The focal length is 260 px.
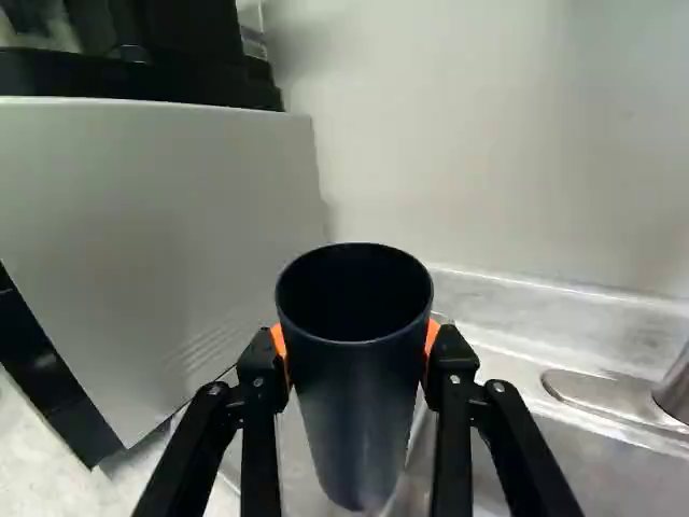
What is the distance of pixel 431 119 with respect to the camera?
36.8cm

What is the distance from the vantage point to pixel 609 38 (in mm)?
255

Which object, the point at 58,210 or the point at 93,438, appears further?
the point at 93,438

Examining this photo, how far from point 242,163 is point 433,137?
0.266 m

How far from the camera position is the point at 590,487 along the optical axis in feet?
0.791

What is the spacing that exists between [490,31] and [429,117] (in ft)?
0.363

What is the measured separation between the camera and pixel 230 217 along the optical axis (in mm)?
296

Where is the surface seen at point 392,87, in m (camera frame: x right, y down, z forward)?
(0.056, -0.265, 0.377)

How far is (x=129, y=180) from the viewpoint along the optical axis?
20.9 centimetres

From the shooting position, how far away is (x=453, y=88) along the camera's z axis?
341 millimetres

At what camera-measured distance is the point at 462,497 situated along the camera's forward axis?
8.0 centimetres

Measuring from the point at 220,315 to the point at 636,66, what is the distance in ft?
1.748

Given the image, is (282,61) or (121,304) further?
(282,61)

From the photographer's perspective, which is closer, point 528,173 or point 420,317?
point 420,317

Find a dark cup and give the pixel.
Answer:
[361, 399]

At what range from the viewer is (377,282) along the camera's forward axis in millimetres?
162

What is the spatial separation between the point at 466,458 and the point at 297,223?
0.359m

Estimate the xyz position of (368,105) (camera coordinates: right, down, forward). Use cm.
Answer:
(2.2, -25.5, 40.1)
